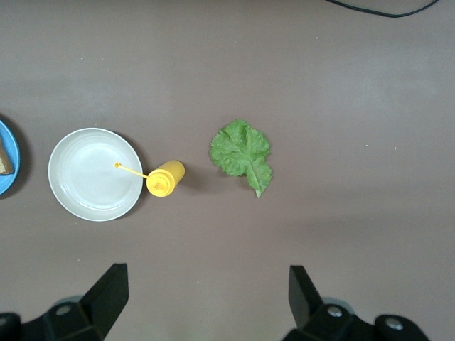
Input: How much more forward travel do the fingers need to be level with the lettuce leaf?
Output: 420 millimetres.
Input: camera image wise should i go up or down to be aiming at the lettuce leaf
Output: Up.
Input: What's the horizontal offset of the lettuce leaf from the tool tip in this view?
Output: Right 36 millimetres.
